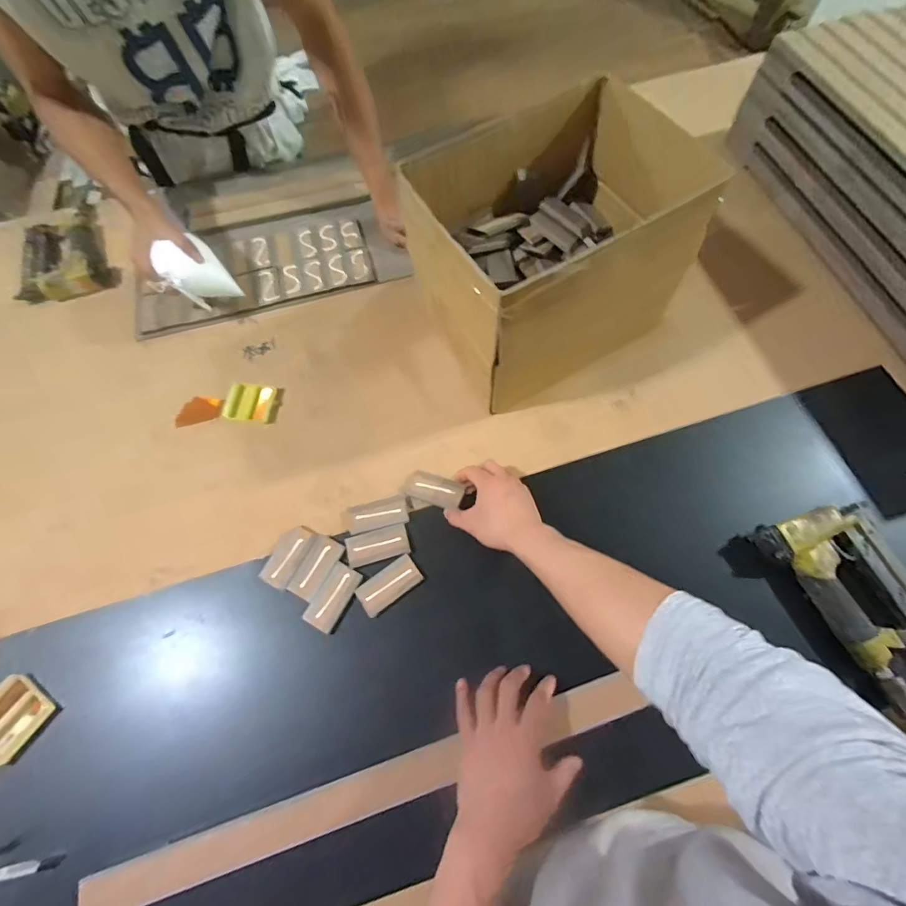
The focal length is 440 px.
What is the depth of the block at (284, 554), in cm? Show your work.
Edge pixels: (306, 527), (269, 585)
Real span ≈ 9.2 cm
Span in pixels = √((306 - 269)² + (585 - 527)²) = 69 px
Distance from the camera = focal length · real span / span in pixels = 440 · 9.2 / 69 = 58.7 cm
